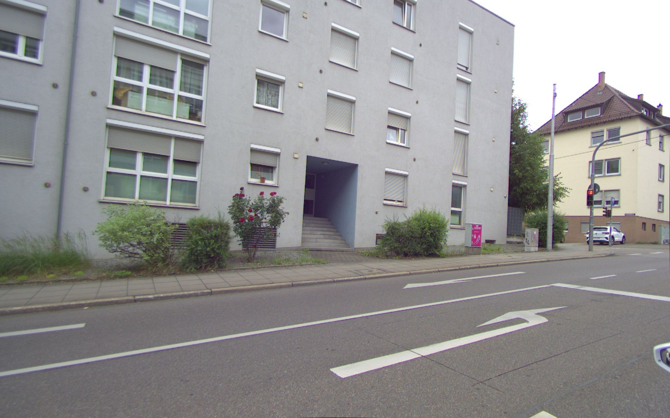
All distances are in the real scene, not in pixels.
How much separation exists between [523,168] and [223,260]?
18767mm

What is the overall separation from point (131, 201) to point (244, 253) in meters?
3.42

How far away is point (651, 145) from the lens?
33.3 m

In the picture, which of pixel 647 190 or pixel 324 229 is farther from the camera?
pixel 647 190

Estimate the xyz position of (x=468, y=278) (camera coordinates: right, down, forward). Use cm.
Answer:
(338, 167, 889)

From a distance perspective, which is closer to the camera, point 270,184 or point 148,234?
point 148,234

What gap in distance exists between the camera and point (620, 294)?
6.93 meters

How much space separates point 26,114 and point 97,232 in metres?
4.41

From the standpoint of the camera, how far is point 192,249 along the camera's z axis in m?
9.12

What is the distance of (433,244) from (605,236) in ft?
77.9

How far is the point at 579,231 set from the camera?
34.5 metres

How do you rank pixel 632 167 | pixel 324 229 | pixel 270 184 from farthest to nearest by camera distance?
pixel 632 167, pixel 324 229, pixel 270 184

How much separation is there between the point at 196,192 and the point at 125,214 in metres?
3.20

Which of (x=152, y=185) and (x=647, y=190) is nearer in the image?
(x=152, y=185)

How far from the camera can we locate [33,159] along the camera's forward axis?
9488 mm

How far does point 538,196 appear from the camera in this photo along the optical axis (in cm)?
2142

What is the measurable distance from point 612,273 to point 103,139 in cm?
1539

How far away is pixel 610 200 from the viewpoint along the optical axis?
27156mm

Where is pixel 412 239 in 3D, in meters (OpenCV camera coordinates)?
(2.85, 1.04, 13.08)

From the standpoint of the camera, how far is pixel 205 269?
919 centimetres

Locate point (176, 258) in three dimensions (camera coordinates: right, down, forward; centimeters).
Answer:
(-467, 130, 994)

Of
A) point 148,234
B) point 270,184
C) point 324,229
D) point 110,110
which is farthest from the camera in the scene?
point 324,229

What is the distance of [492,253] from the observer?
46.7 ft
